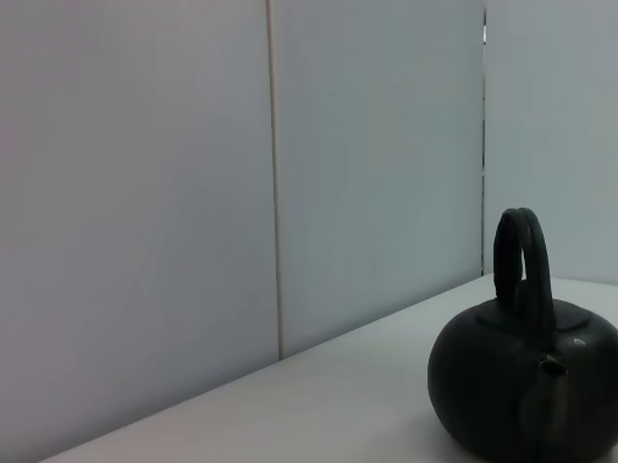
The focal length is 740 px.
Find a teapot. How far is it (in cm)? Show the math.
Pixel: (533, 380)
Endpoints: (438, 417), (586, 310)
Size in pixels = sqrt((586 - 438)**2 + (417 - 310)**2) = 183 px
Physical size ~ 11.8 cm
Distance from the camera = focal length * physical size / size in pixels = 740 * 11.8 / 183 = 47.7 cm
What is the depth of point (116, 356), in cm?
53.9
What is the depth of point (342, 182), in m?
0.74
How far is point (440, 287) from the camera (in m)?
0.92
